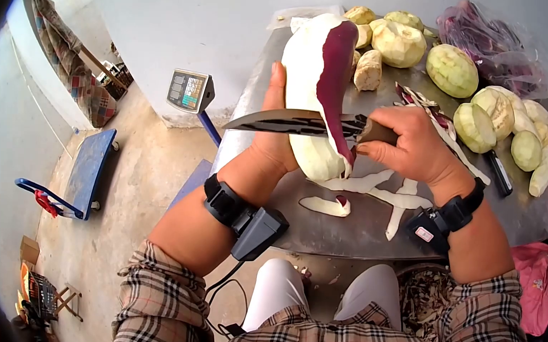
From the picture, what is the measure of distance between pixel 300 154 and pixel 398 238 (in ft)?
0.58

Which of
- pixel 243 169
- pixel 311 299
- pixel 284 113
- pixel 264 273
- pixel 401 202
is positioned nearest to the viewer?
pixel 284 113

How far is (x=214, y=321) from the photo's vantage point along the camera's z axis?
893mm

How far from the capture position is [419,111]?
18.0 cm

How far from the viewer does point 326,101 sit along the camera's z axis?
19.7 cm

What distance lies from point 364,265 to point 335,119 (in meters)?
0.96

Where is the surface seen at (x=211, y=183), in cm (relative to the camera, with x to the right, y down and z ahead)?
(-7.1, 1.4, 24.2)

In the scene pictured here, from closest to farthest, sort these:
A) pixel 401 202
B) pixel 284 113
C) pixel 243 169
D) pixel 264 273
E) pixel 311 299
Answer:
pixel 284 113 < pixel 243 169 < pixel 401 202 < pixel 264 273 < pixel 311 299

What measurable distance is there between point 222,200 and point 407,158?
7.66 inches

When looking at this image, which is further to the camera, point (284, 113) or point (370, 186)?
point (370, 186)

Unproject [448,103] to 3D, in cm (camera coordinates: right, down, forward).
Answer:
(38.0, -15.1, 35.1)

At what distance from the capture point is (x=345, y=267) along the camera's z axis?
0.94m

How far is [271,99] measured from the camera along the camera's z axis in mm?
213

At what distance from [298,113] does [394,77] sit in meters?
0.36

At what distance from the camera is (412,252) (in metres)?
0.23

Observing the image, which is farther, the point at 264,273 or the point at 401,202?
the point at 264,273

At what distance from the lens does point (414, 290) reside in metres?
0.69

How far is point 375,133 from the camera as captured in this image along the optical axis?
0.674 feet

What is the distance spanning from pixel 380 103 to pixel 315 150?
0.842 feet

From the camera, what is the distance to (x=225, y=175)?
24.0 cm

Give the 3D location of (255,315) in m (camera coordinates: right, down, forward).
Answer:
(-0.061, 0.381, 0.485)

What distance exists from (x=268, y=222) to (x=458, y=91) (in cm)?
47.4
